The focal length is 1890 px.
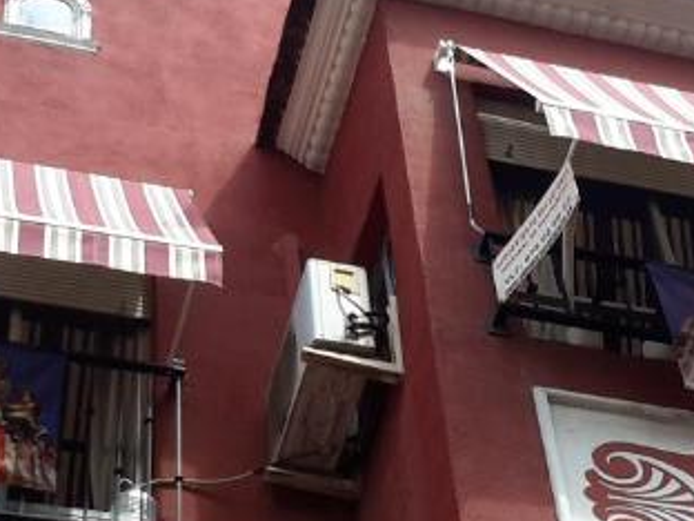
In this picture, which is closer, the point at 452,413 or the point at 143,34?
the point at 452,413

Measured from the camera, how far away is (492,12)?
1039cm

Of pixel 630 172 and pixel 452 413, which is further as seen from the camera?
pixel 630 172

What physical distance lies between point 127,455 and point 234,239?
5.89ft

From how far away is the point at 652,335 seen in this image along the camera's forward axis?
847cm

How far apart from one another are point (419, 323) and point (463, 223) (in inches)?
25.8

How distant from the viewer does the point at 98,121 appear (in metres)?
11.4

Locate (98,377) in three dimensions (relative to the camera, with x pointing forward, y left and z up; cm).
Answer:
(990, 127, -61)

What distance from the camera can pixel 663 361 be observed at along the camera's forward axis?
852 centimetres

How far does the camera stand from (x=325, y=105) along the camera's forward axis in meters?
11.0

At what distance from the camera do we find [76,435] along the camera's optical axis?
9.55 m

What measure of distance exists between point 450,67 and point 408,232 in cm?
112

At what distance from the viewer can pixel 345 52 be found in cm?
1067

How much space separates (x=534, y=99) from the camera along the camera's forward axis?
8974 mm

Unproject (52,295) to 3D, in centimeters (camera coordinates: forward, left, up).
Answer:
(1032, 157, -19)

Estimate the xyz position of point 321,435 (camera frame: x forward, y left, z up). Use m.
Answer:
(9.10, 0.12, -0.84)

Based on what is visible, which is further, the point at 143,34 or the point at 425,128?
the point at 143,34

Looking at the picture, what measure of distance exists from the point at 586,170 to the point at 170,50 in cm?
337

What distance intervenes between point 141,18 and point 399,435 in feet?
15.5

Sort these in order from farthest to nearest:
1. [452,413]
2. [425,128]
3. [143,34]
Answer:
1. [143,34]
2. [425,128]
3. [452,413]

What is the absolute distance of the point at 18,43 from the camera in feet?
38.9

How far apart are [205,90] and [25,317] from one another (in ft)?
7.62

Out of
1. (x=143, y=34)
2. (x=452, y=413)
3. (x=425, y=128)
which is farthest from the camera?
(x=143, y=34)
